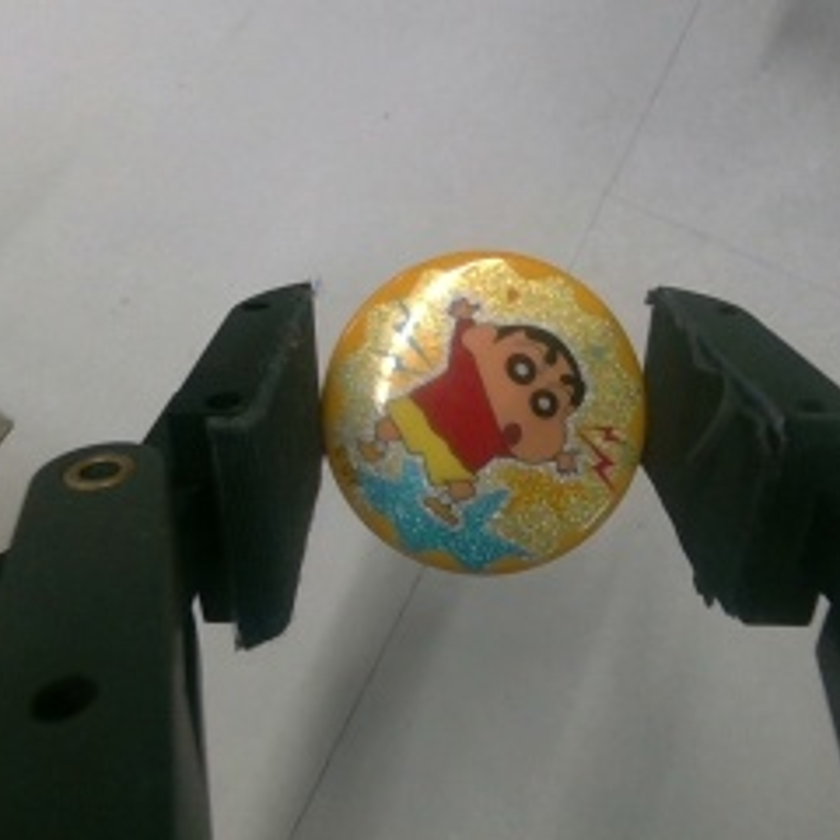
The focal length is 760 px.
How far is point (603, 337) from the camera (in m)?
0.095
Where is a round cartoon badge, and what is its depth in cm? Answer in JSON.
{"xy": [484, 404], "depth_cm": 9.2}
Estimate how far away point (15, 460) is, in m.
0.156
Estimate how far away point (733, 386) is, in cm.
8.2
